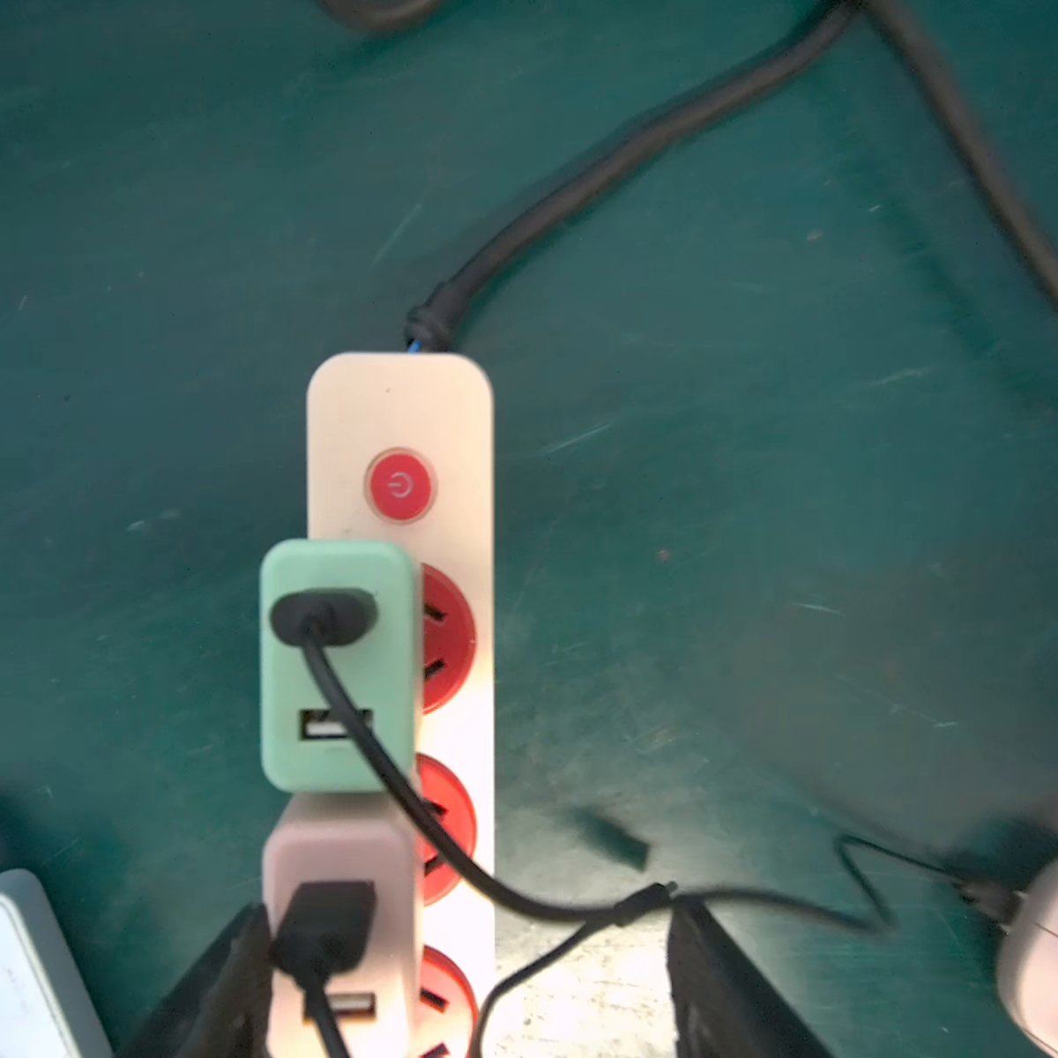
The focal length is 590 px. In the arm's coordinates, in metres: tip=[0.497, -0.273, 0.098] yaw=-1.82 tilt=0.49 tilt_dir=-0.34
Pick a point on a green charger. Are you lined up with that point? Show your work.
Green charger: pixel (340, 663)
Going straight down, the gripper lands at: (458, 797)
Offset right in the image ≈ -0.021 m
Offset up in the image ≈ 0.037 m
Image right, in the arm's axes = (cos(yaw), sin(yaw)) = (cos(-1.82), sin(-1.82)) = (-0.247, -0.969)
Image up, in the arm's axes = (-sin(yaw), cos(yaw)) = (0.969, -0.247)
Move = offset right · image right + offset up · image up = -0.021 · (-0.247, -0.969) + 0.037 · (0.969, -0.247) = (0.041, 0.011) m
Goal = tip + move = (0.497, -0.273) + (0.041, 0.011) = (0.538, -0.262) m
Distance to move = √(0.041² + 0.011²) = 0.042 m
Lined up (within 0.02 m)? 0.042 ≥ 0.02, so no
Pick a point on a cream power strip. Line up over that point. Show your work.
Cream power strip: pixel (402, 412)
Going straight down, the gripper lands at: (458, 797)
Offset right in the image ≈ -0.013 m
Offset up in the image ≈ 0.089 m
Image right, in the arm's axes = (cos(yaw), sin(yaw)) = (cos(-1.82), sin(-1.82)) = (-0.247, -0.969)
Image up, in the arm's axes = (-sin(yaw), cos(yaw)) = (0.969, -0.247)
Move = offset right · image right + offset up · image up = -0.013 · (-0.247, -0.969) + 0.089 · (0.969, -0.247) = (0.089, -0.009) m
Goal = tip + move = (0.497, -0.273) + (0.089, -0.009) = (0.586, -0.282) m
Distance to move = √(0.089² + (-0.009)²) = 0.089 m
Lined up already (within 0.02 m)? 0.089 ≥ 0.02, so no
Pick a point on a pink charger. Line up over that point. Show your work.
Pink charger: pixel (340, 853)
Going straight down, the gripper lands at: (458, 797)
Offset right in the image ≈ -0.021 m
Offset up in the image ≈ 0.008 m (measured in the arm's xy plane; from this camera angle, the point appears below the landing spot)
Image right, in the arm's axes = (cos(yaw), sin(yaw)) = (cos(-1.82), sin(-1.82)) = (-0.247, -0.969)
Image up, in the arm's axes = (-sin(yaw), cos(yaw)) = (0.969, -0.247)
Move = offset right · image right + offset up · image up = -0.021 · (-0.247, -0.969) + 0.008 · (0.969, -0.247) = (0.013, 0.018) m
Goal = tip + move = (0.497, -0.273) + (0.013, 0.018) = (0.510, -0.255) m
Distance to move = √(0.013² + 0.018²) = 0.022 m
Lined up already (within 0.02 m)? 0.022 ≥ 0.02, so no
